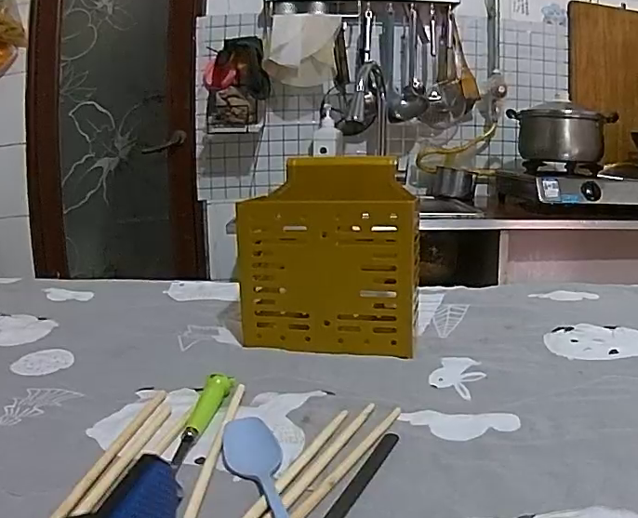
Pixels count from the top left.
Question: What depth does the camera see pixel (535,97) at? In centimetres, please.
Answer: 174.4 cm

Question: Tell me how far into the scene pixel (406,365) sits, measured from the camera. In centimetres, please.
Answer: 44.9 cm

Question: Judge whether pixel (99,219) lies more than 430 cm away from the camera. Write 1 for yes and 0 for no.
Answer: 0

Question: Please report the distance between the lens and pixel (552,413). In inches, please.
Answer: 13.7 in

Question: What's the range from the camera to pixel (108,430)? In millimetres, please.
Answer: 354 mm

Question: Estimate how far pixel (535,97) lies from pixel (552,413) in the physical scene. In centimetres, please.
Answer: 163.1 cm

